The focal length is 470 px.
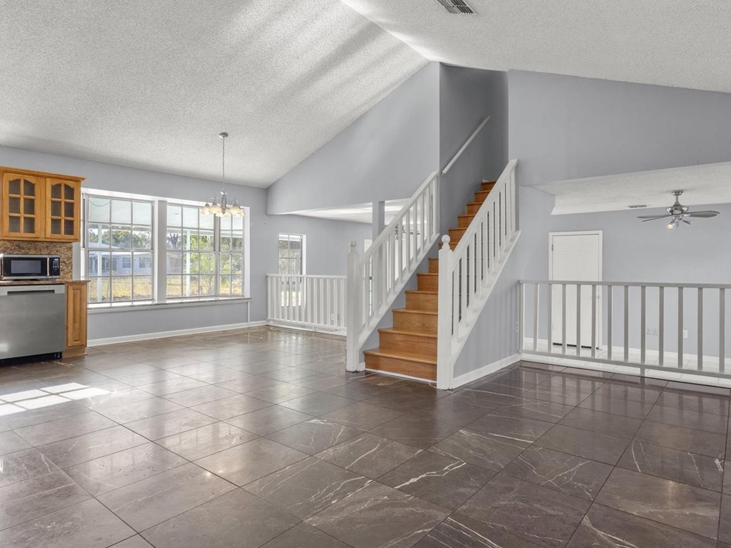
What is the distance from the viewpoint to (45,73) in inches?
183

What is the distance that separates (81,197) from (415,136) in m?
4.47

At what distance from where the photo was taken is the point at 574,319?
7498 millimetres

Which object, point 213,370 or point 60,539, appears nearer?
point 60,539

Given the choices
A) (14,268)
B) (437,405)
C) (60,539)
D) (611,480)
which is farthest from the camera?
(14,268)

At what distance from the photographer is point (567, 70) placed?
14.2ft

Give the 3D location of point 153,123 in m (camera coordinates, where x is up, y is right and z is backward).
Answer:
(1.84, -2.57, -5.90)

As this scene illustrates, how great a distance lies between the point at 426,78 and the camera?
6.03 m

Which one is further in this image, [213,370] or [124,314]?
[124,314]

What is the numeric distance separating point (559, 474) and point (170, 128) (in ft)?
19.1

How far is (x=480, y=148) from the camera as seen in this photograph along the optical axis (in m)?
6.78

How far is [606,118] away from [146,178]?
6.24 meters

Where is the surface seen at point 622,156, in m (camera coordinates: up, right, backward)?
(1.17, 2.55, -4.48)

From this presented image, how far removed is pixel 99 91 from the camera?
5.10 metres

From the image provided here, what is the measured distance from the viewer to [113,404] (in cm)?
384

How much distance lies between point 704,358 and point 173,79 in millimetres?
8200

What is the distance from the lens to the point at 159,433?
3156 millimetres

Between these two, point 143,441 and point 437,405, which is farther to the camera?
point 437,405

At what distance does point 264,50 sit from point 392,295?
2936mm

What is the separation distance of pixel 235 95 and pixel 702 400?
5693 mm

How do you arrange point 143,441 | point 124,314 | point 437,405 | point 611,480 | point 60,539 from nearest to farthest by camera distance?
point 60,539, point 611,480, point 143,441, point 437,405, point 124,314

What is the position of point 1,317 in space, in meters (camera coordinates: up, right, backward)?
(-0.48, -3.96, -5.37)

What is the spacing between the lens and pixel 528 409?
3.51 meters
